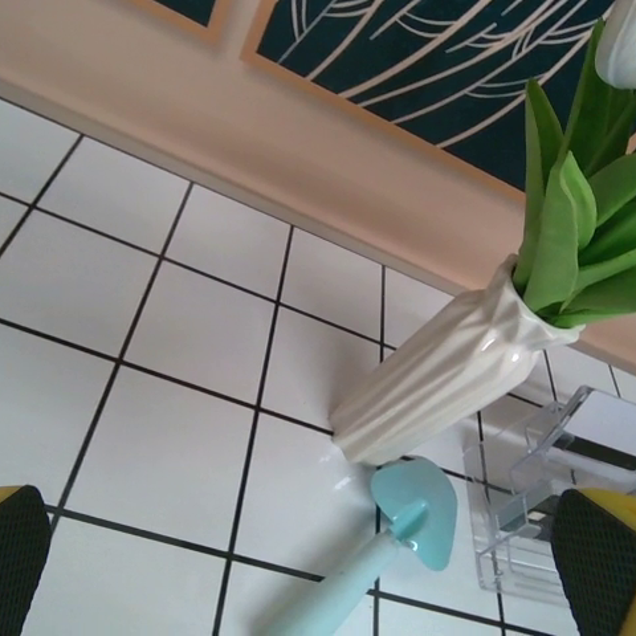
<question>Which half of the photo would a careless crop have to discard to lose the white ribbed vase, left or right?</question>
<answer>Right.</answer>
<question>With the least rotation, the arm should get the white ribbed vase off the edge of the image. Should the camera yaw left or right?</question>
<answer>Left.</answer>
